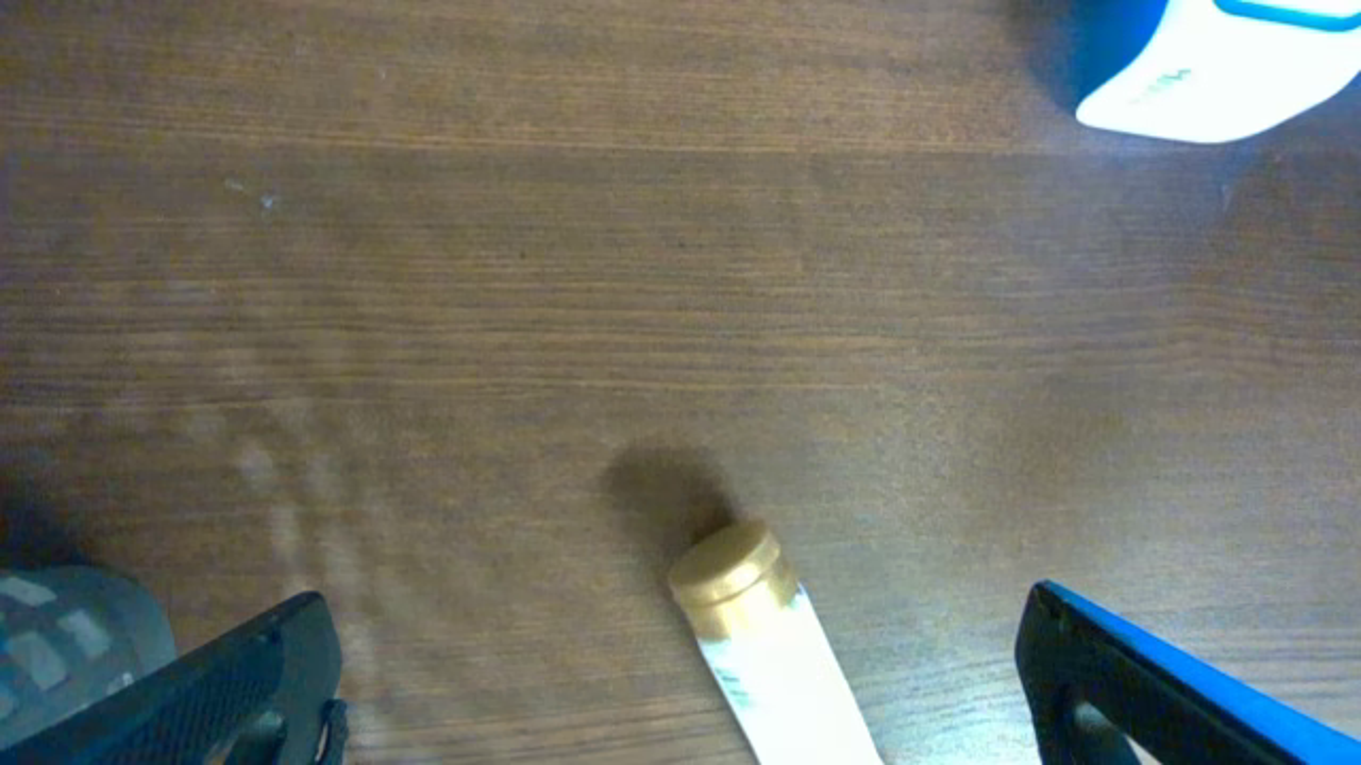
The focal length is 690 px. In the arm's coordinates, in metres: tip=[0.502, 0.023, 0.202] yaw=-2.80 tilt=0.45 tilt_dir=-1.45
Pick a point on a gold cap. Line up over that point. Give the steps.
Gold cap: at (734, 583)
Going straight down, the gripper lands at: (630, 450)
Offset right in the picture ≈ 0.038 m
Offset up in the picture ≈ -0.044 m
Picture right, in the arm's axes = (cos(yaw), sin(yaw)) = (cos(-2.80), sin(-2.80)) = (-0.942, -0.335)
Picture up, in the arm's axes = (-sin(yaw), cos(yaw)) = (0.335, -0.942)
Move = offset right × picture right + offset up × picture up = 0.038 × (-0.942, -0.335) + (-0.044) × (0.335, -0.942) = (-0.051, 0.029) m
Goal = tip + move = (0.502, 0.023) + (-0.051, 0.029) = (0.451, 0.052) m
Length of the move = √((-0.051)² + 0.029²) = 0.059 m
Already lined up (within 0.02 m)? 0.059 ≥ 0.02, so no
